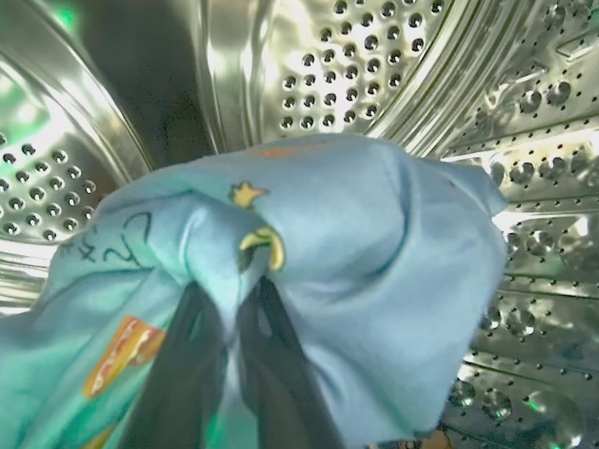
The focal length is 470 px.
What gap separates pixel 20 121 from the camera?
27.8 centimetres

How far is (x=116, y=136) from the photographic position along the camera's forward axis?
0.298 meters

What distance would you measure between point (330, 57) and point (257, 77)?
5.3cm

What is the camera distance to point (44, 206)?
1.044 feet

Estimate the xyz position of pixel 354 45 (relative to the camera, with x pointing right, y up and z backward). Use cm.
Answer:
(3.6, 11.9, -31.1)

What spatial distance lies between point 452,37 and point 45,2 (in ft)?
0.843

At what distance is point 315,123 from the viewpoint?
0.331 m

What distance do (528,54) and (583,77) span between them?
41mm

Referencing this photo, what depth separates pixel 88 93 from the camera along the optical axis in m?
0.274

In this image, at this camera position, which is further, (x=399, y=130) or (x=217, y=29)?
(x=399, y=130)

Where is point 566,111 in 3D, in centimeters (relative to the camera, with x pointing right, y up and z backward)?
(14.5, 6.2, -27.0)

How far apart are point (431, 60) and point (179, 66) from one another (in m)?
0.172

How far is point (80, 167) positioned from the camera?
0.309m

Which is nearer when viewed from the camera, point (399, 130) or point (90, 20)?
point (90, 20)

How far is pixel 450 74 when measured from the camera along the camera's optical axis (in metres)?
0.328

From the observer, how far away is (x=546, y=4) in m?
0.284

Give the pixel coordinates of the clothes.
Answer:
(386, 262)
